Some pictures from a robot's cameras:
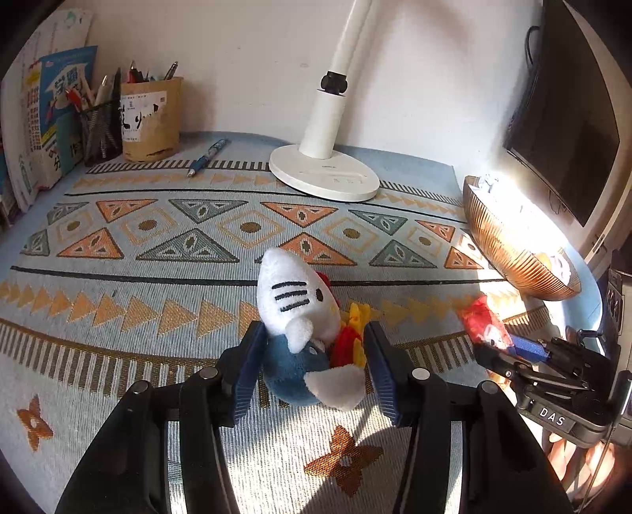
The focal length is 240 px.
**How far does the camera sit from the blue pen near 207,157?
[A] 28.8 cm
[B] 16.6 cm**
[A] 28.8 cm

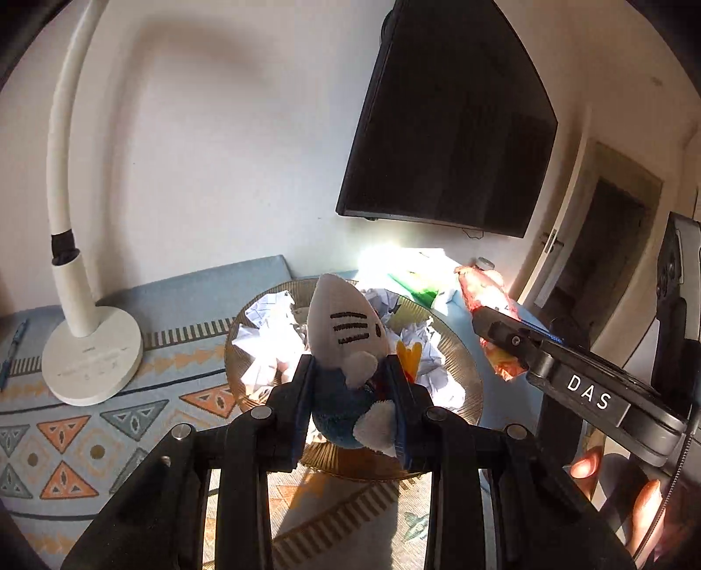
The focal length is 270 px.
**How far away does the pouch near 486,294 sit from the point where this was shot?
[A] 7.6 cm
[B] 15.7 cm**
[B] 15.7 cm

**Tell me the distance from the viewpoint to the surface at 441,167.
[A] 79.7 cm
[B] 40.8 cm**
[B] 40.8 cm

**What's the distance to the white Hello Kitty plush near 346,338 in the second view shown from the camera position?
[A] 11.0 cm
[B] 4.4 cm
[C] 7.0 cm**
[A] 11.0 cm

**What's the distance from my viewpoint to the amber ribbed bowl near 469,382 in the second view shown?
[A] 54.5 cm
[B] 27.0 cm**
[B] 27.0 cm

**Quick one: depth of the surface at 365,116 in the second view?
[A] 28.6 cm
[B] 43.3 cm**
[A] 28.6 cm

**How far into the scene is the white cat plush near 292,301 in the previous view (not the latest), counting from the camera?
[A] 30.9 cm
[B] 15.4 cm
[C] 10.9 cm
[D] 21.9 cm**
[C] 10.9 cm

